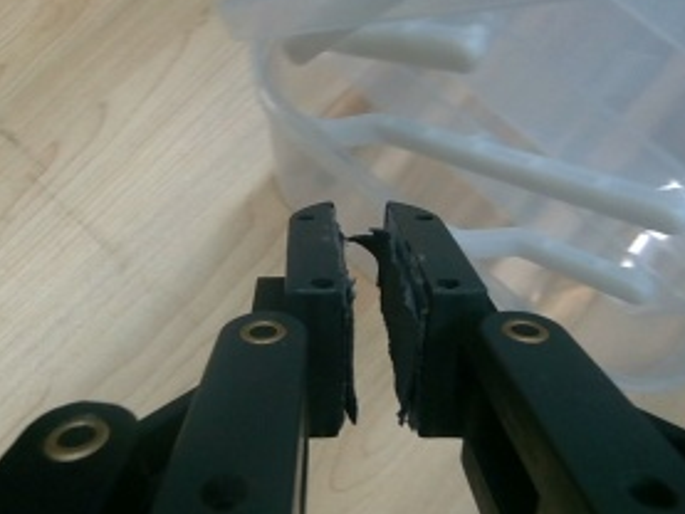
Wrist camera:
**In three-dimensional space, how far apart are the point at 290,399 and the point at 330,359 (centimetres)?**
About 2.0 cm, straight-line.

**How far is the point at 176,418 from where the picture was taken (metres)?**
About 0.068 m.

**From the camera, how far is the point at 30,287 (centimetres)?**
I'd say 25.9 cm.

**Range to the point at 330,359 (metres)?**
Maybe 0.083 m.

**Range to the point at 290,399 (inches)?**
Somewhere near 2.5 in.

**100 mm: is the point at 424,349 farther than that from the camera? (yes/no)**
No.

